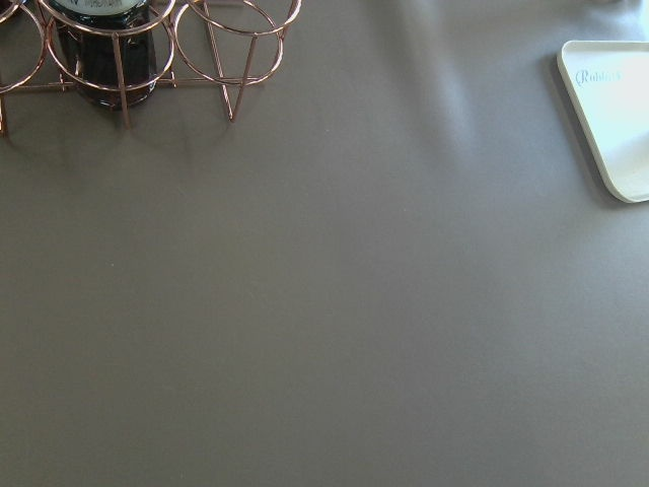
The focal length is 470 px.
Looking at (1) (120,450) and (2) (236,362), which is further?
(2) (236,362)

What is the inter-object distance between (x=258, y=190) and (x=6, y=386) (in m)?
0.231

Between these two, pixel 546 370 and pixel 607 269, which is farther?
pixel 607 269

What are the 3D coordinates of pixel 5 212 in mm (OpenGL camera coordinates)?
(-231, 24, -340)

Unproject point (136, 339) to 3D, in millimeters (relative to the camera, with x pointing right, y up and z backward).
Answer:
(-138, -68, -345)

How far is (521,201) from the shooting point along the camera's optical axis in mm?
507

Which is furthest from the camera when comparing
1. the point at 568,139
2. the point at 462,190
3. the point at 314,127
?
the point at 568,139

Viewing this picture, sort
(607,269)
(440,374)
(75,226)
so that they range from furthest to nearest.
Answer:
(607,269) > (440,374) > (75,226)

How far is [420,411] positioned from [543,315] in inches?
6.73

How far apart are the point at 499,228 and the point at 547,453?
0.216 metres

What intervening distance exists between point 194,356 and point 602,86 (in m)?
0.597

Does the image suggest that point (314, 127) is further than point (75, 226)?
Yes

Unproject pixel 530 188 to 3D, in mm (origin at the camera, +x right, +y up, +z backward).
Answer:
(225, 64, -517)

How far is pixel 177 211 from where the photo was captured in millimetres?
382

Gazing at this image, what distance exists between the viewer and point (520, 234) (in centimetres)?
49.4

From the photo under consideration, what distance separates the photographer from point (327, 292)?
0.405 m

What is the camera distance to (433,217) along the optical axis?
463 mm

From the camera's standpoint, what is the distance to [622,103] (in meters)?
0.611

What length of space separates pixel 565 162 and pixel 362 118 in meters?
0.255

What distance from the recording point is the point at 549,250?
500mm

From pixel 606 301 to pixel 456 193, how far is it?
20.5cm

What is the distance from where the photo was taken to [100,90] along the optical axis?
14.58 inches

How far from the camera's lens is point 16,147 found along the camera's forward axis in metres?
0.355
